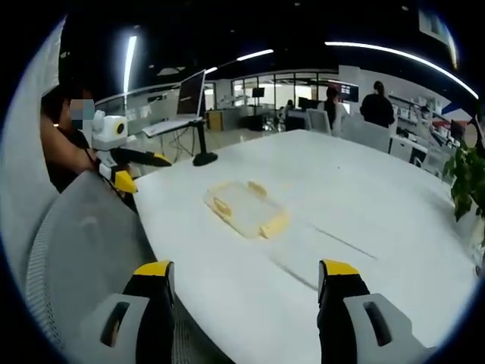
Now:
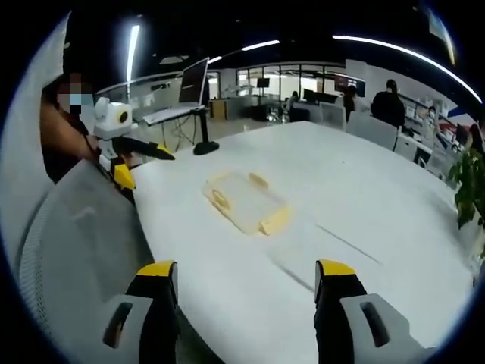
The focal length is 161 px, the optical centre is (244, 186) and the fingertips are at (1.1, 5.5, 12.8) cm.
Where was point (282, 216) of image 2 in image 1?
[281, 221]
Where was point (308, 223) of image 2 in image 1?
[306, 226]
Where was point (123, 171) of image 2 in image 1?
[124, 177]
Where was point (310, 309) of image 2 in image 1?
[313, 309]
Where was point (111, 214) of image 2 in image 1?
[113, 224]
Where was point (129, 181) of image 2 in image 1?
[130, 185]
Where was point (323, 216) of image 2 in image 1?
[321, 219]
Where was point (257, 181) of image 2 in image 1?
[256, 189]
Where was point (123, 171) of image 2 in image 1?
[123, 176]
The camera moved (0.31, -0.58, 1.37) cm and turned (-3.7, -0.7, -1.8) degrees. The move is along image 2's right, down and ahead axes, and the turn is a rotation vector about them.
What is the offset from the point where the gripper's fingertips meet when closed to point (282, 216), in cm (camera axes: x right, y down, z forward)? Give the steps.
In image 1: (281, 221)
Lens distortion: small
Without the rotation = (281, 221) rotated by (3.7, 0.7, 1.8) degrees = (282, 211)
Shift in y = 211 - 216 = -5 px, too small to triangulate
Estimated depth ≈ 29.1 cm
Right of the camera ≈ 7.1 cm
Down from the camera ≈ 5.5 cm
From the fingertips = (right, down, depth) - fingertips = (7.1, 5.5, 29.1) - (1.1, 5.5, 12.8) = (6.0, 0.0, 16.3) cm
Between the fingers? no
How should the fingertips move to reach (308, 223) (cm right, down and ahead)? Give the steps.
In image 1: (306, 226)
Lens distortion: small
Without the rotation = (306, 226) rotated by (3.7, 0.7, 1.8) degrees = (306, 217)
Shift in y = 217 - 223 = -6 px, too small to triangulate
Estimated depth ≈ 27.3 cm
Right of the camera ≈ 11.6 cm
Down from the camera ≈ 6.7 cm
From the fingertips = (right, down, depth) - fingertips = (11.6, 6.7, 27.3) - (1.1, 5.5, 12.8) = (10.5, 1.2, 14.5) cm
Between the fingers? no
